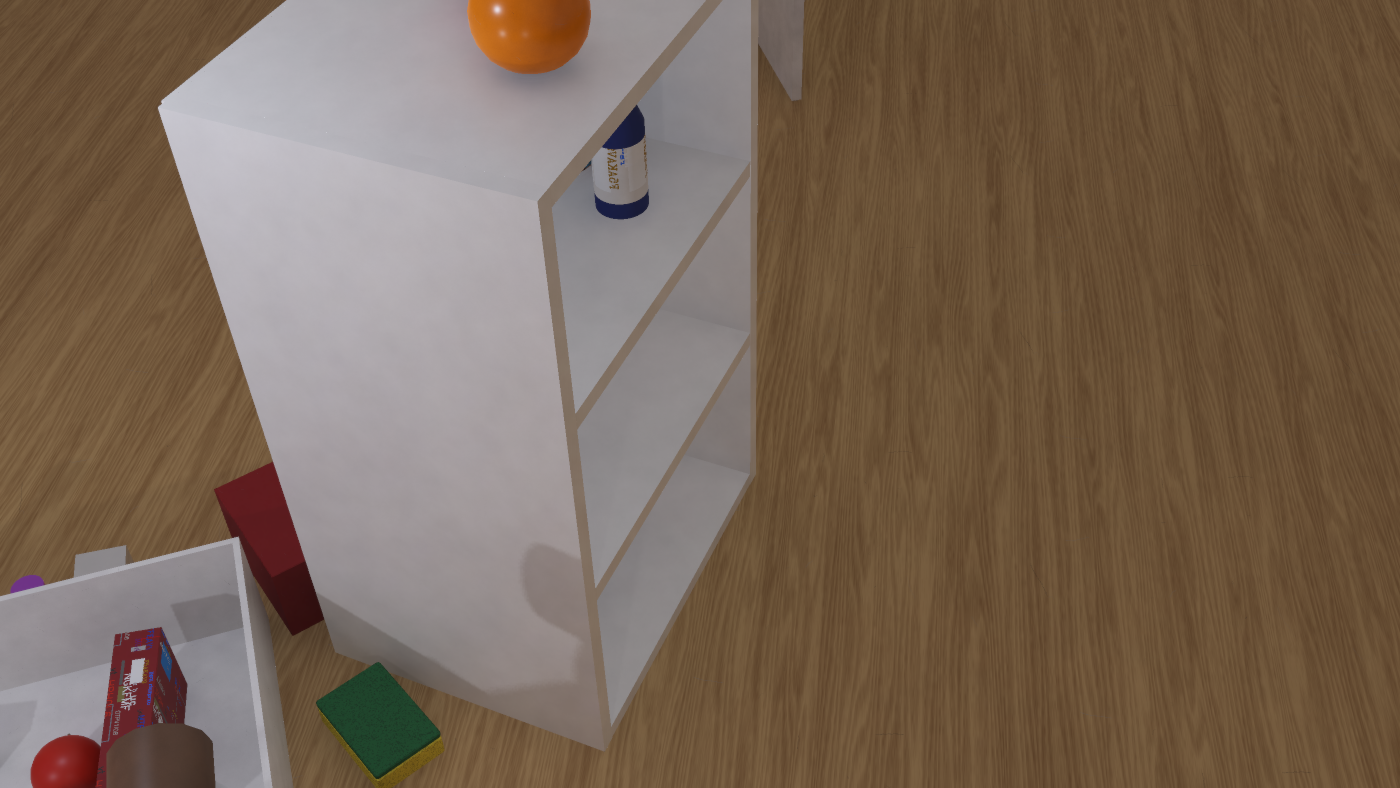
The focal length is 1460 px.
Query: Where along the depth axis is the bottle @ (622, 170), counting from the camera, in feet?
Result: 3.8 ft
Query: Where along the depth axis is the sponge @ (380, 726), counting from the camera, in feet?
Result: 4.2 ft
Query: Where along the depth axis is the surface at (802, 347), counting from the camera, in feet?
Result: 5.5 ft
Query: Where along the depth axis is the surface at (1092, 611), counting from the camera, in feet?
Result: 4.6 ft
